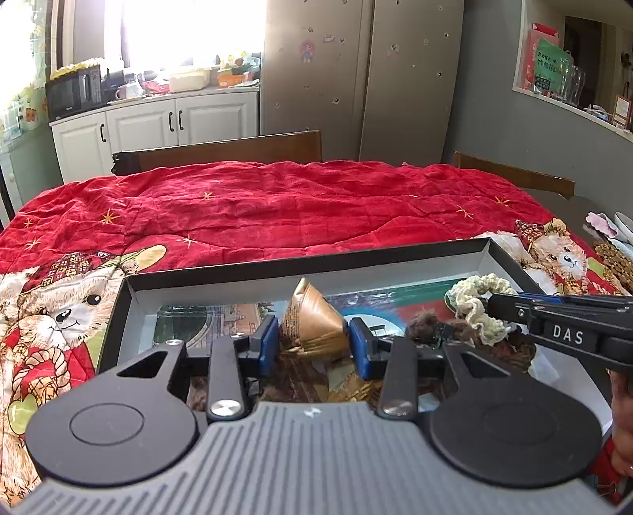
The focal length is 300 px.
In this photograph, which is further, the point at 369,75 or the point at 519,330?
the point at 369,75

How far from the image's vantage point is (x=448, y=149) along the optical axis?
138.8 centimetres

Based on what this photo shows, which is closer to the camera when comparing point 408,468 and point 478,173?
point 408,468

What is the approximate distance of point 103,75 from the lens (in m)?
1.13

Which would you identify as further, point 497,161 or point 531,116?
point 497,161

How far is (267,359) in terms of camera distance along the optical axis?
10.4 centimetres

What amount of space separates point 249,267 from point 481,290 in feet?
0.57

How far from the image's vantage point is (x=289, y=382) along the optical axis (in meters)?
0.14

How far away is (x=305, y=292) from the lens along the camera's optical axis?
14.8 centimetres

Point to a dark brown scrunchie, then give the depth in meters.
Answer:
(427,327), 0.170 meters

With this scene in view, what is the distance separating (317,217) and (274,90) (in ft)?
3.24

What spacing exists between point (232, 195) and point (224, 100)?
130.3 cm

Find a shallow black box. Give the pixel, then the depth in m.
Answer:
[301, 266], 0.213 m

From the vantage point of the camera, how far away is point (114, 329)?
14.8cm

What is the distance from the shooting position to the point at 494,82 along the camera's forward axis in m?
0.97

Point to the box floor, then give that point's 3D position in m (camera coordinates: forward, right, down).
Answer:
[190, 321], at (0.191, -0.087, 0.049)

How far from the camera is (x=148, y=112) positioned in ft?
4.27

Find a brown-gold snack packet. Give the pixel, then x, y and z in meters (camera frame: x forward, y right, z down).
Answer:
(313, 321), at (0.138, 0.000, 0.033)

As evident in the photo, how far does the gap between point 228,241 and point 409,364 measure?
23.9 cm

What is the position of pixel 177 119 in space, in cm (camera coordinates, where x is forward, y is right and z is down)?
(136.4, -74.1, -71.9)

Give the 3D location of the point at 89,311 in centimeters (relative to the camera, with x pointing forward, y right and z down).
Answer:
(19.2, -18.9, 5.1)
